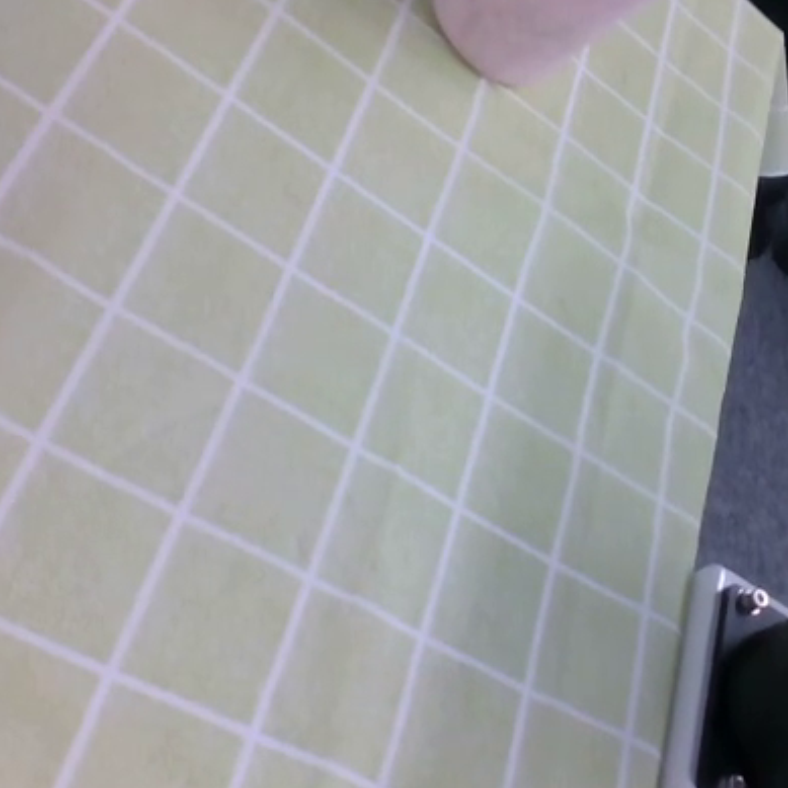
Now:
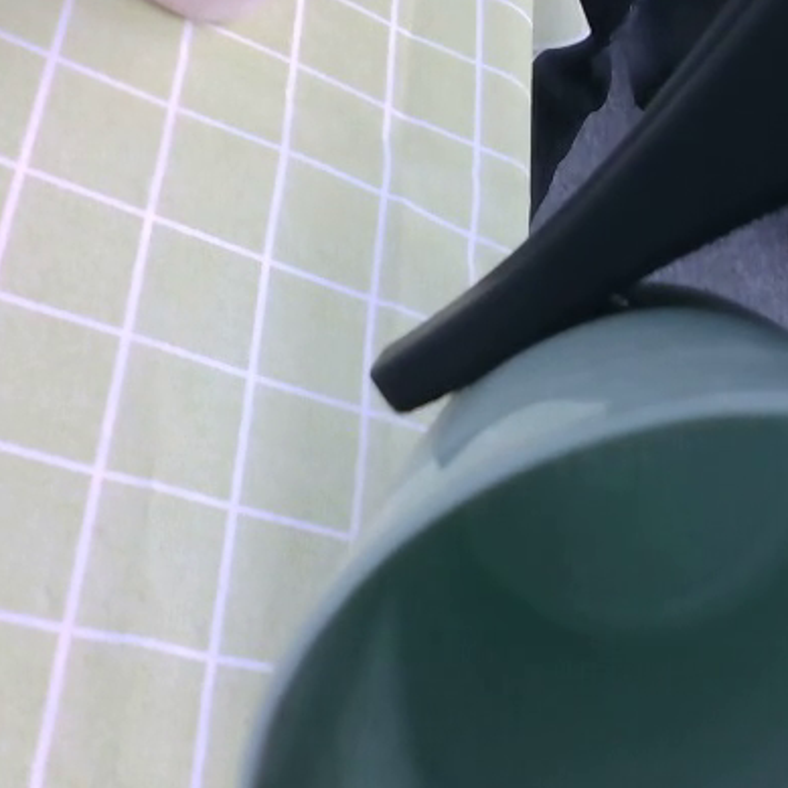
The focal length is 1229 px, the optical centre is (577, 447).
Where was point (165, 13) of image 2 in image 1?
[466, 67]
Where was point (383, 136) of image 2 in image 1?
[627, 214]
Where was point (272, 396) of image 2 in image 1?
[503, 417]
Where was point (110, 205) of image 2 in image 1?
[400, 220]
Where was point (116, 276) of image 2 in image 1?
[396, 281]
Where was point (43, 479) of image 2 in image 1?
[310, 441]
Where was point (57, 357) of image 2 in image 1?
[338, 339]
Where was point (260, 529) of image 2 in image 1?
[476, 533]
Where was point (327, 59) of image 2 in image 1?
[590, 137]
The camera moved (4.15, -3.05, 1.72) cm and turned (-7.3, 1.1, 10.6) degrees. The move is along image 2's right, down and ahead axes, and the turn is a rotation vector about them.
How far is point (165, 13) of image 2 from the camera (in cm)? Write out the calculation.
Same point in image 1: (466, 67)
Lens distortion: small
Without the rotation = (466, 67) rotated by (7.3, -1.1, -10.6) degrees = (350, -82)
Shift in x = 350 − 165 = 185 px
Pixels from centre = 350 − 577 = -227 px
Depth = (focal length × move right − pixels from centre × move ahead) / shift = (1229 × 4.15 − (-227) × 1.72) / 185 = (5100.35 − (-390.44)) / 185 = 5490.79 / 185 = 29.7 cm
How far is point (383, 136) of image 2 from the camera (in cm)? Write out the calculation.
Same point in image 1: (627, 214)
Lens distortion: small
Without the rotation = (627, 214) rotated by (7.3, -1.1, -10.6) degrees = (545, 45)
Shift in x = 545 − 383 = 162 px
Pixels from centre = 545 − 577 = -32 px
Depth = (focal length × move right − pixels from centre × move ahead) / shift = (1229 × 4.15 − (-32) × 1.72) / 162 = (5100.35 − (-55.04)) / 162 = 5155.39 / 162 = 31.8 cm
